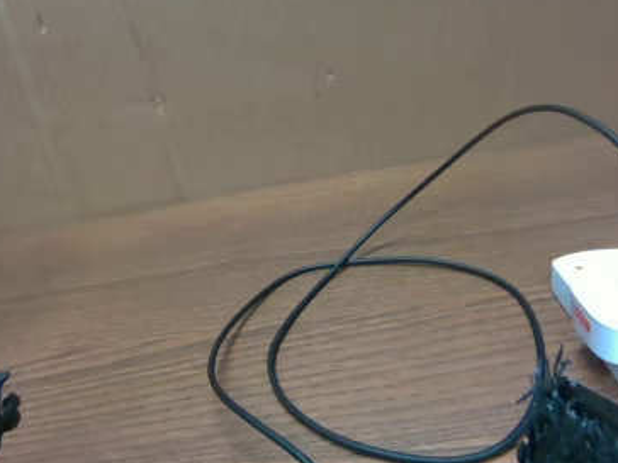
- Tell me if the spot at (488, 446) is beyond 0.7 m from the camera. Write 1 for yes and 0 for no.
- 0
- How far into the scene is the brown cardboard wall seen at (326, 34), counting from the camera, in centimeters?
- 56.9 cm
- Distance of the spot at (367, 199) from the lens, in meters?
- 0.575 m
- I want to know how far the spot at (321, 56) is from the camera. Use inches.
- 22.8 in
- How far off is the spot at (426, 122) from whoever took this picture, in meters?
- 0.615 m
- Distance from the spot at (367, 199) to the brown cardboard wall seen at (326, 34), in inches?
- 7.0 in
